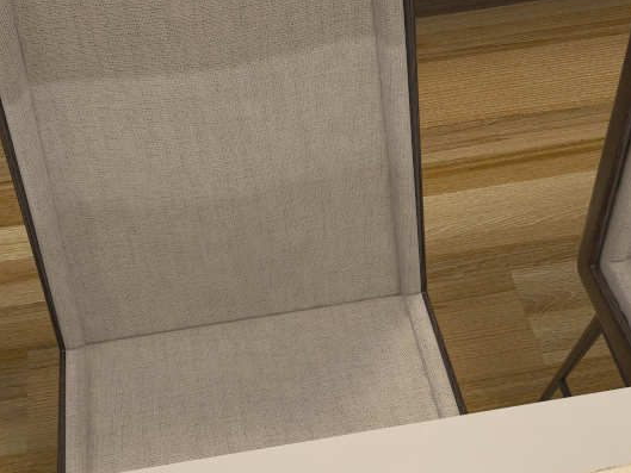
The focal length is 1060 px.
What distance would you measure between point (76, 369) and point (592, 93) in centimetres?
131

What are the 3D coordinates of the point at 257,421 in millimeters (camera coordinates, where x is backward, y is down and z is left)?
(-1037, 182, 57)

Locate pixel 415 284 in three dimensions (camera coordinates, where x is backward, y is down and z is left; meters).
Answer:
(-1.12, 0.05, -0.11)

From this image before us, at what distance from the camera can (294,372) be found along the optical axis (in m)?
1.08

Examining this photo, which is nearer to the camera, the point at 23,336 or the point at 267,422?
the point at 267,422

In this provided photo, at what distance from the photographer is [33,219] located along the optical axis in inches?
38.9

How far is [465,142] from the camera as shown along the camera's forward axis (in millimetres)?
1975

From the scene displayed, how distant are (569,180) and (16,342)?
996 mm

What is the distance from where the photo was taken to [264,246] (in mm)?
1059

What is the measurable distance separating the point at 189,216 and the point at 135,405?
0.21m

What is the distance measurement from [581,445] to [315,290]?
0.49 m

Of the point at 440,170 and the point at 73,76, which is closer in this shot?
the point at 73,76

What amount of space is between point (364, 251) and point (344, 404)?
6.4 inches

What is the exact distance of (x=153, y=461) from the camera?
101cm

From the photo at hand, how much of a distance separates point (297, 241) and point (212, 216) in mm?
97

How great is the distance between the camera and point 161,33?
35.0 inches

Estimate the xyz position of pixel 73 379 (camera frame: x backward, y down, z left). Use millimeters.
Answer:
(-1077, 146, 248)

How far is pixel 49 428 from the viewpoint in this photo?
5.23 feet

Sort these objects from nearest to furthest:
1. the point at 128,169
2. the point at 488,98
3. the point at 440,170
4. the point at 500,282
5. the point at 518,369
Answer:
1. the point at 128,169
2. the point at 518,369
3. the point at 500,282
4. the point at 440,170
5. the point at 488,98

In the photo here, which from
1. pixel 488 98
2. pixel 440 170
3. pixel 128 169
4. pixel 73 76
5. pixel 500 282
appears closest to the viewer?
pixel 73 76

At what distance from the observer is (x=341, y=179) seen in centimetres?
103

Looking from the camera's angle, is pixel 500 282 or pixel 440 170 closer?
pixel 500 282

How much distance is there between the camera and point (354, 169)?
3.37 ft
